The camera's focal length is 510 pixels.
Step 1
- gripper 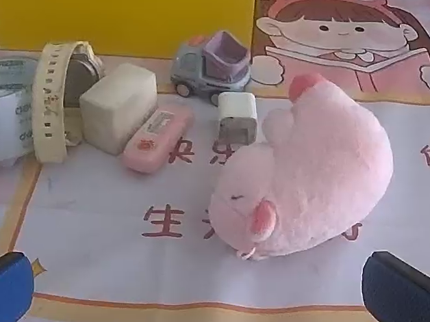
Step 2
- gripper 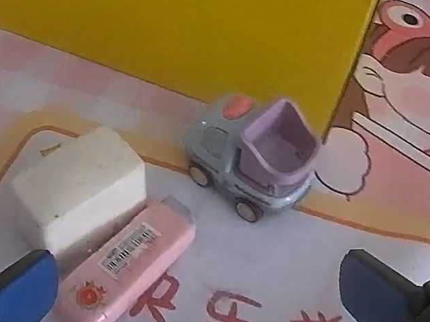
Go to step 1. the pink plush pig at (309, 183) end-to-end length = 10 cm
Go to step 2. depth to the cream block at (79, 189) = 20 cm
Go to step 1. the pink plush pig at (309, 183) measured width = 7 cm
